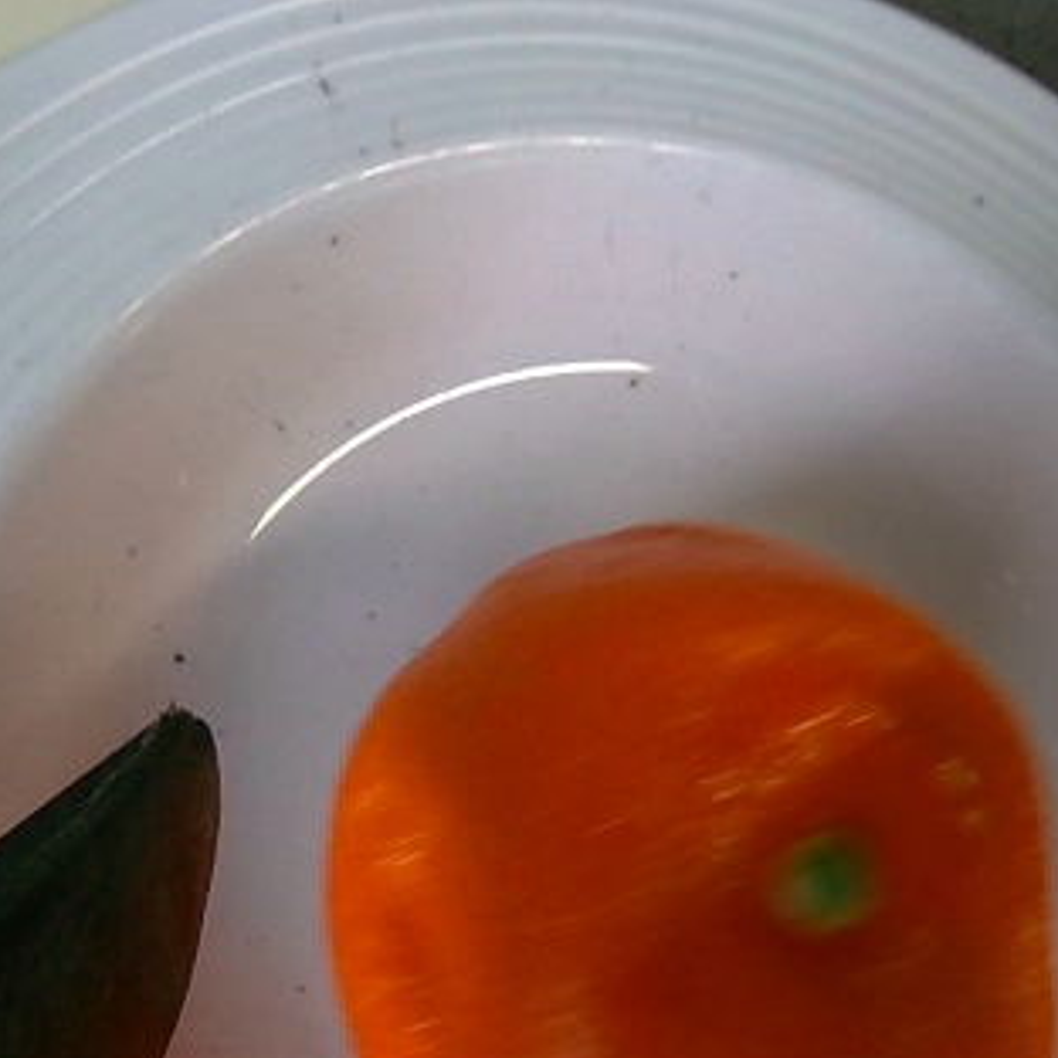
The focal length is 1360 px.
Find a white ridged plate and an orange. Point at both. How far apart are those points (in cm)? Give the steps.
White ridged plate: pixel (354, 272), depth ≈ 16.4 cm
Orange: pixel (693, 866), depth ≈ 11.0 cm
Gap across the image ≈ 6.8 cm
Depth gap = 16.4 − 11.0 = 5.4 cm
Distance = √(gap across the image² + depth gap²) = √(6.8² + 5.4²) = 8.7 cm
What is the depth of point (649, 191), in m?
0.175
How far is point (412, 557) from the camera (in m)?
0.168
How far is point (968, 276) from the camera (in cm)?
18.1
